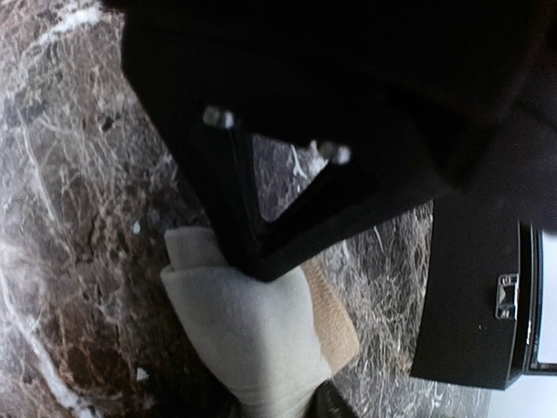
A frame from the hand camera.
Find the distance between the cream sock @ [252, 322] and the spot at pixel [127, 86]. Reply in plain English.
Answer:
Close to 6.7 centimeters.
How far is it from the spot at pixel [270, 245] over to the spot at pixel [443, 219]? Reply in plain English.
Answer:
Roughly 17.1 centimeters.
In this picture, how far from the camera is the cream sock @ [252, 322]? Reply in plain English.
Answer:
6.8 centimeters, roughly.
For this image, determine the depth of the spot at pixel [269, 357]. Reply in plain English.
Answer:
Estimated at 6.7 centimeters.
